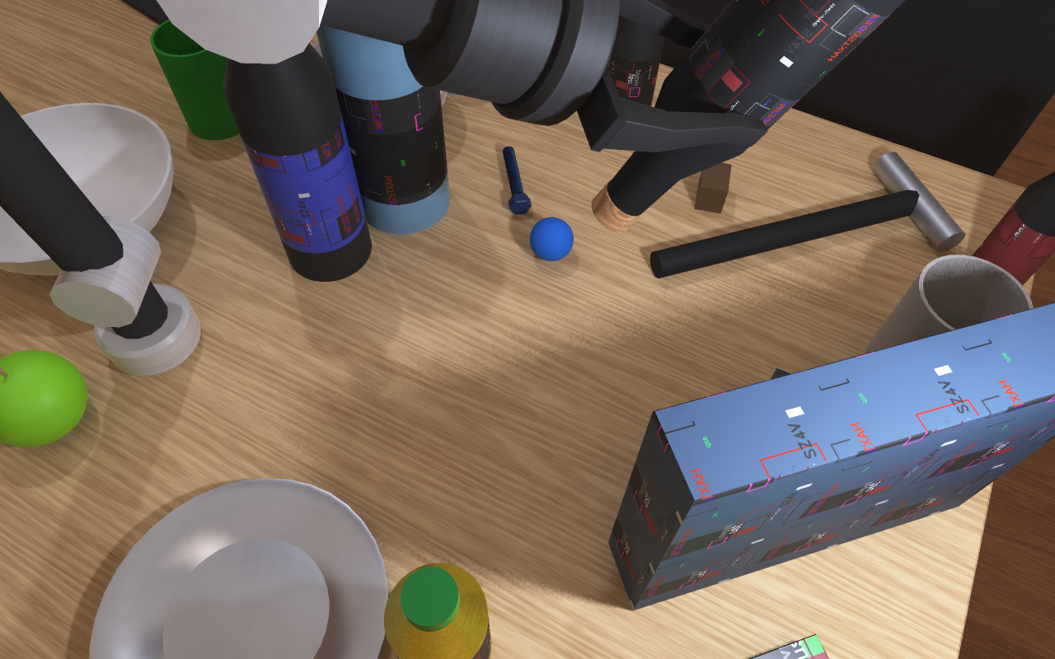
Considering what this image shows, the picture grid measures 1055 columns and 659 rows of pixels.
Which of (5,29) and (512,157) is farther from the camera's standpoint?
(5,29)

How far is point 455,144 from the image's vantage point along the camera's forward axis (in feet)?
2.523

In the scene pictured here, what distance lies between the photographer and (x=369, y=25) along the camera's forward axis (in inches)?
11.14

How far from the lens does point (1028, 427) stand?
420 mm

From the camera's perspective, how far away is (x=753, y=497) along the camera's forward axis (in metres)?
0.367

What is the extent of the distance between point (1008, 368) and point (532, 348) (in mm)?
346

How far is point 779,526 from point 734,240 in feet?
1.006

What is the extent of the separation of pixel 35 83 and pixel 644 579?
32.19 inches

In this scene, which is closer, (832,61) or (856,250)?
(832,61)

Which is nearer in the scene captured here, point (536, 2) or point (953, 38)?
point (536, 2)

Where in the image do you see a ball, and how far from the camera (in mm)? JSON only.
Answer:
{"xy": [551, 239], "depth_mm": 654}

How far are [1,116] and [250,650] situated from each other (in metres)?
0.360

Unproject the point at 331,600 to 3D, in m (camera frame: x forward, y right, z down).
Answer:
(0.509, -0.134, 0.185)

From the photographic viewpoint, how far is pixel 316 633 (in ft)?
1.632

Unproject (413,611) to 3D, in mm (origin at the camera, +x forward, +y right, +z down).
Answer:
(383, -59, 145)

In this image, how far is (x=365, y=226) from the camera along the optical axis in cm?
66.0

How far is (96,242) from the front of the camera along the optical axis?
51.1cm

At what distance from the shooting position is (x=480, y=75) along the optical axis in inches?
11.82
